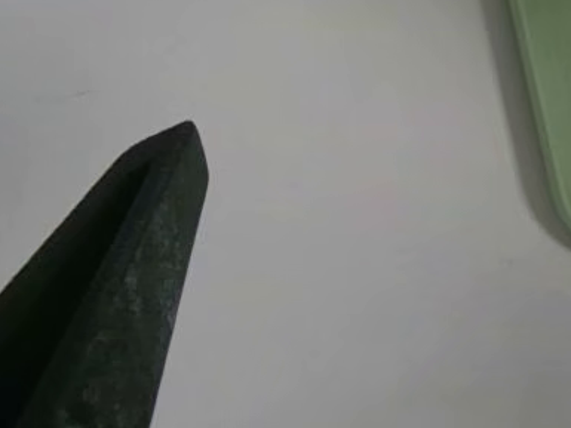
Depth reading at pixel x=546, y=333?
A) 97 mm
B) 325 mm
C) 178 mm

B

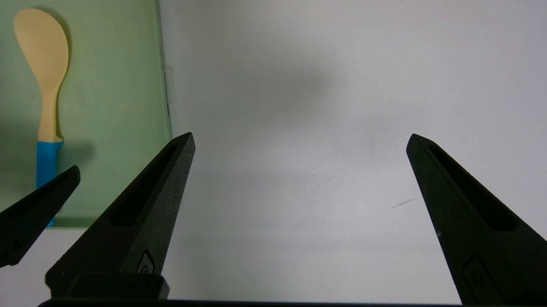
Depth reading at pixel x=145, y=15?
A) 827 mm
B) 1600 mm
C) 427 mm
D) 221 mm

D

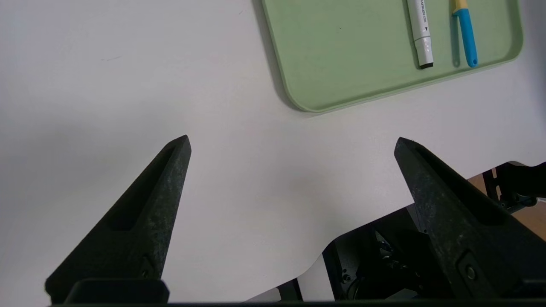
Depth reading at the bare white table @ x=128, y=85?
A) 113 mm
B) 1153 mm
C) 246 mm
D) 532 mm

C

